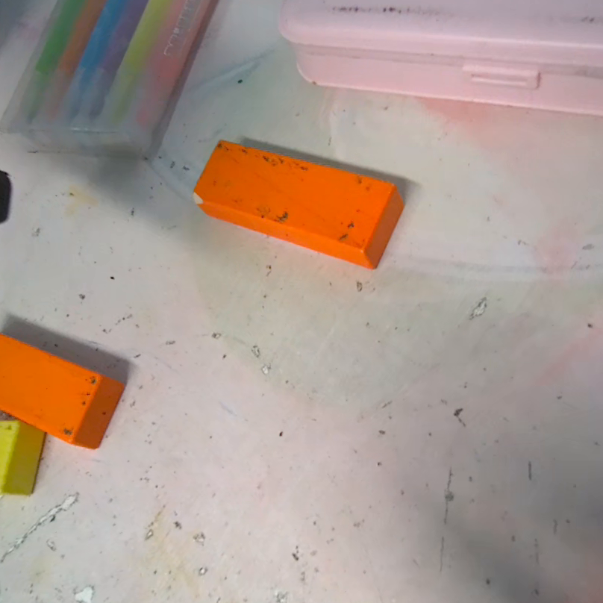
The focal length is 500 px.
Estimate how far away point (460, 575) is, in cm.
15.8
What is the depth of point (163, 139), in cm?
25.9
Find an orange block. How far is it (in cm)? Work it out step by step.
Position in the image: (331, 211)
Edge pixels: (285, 240), (310, 162)
Apparent span = sqrt((310 - 285)**2 + (240 - 162)**2) = 82 px
Physical span ~ 3.2 cm
Distance from the camera = focal length * physical span / apparent span = 500 * 3.2 / 82 = 19.5 cm
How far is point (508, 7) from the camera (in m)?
0.17
